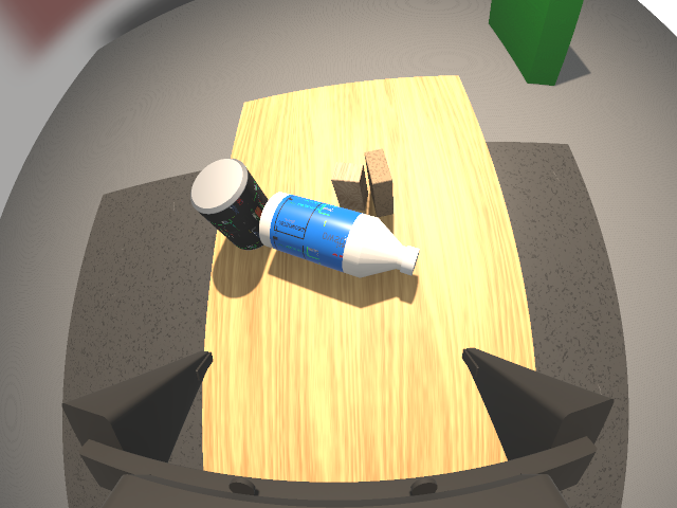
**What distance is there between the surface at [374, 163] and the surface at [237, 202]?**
155 mm

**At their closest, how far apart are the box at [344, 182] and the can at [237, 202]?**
84 mm

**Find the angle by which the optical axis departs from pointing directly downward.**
24°

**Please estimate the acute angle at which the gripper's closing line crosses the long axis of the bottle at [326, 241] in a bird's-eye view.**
23°

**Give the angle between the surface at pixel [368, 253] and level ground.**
43°

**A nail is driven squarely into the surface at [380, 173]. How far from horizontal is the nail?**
90°

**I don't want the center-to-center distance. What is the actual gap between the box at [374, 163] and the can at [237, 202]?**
128 mm

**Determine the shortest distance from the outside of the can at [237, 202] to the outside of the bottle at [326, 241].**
9 mm

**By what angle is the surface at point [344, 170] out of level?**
0°

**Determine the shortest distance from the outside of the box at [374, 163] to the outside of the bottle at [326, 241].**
20 mm

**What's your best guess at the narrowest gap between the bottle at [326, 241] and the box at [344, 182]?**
19 mm

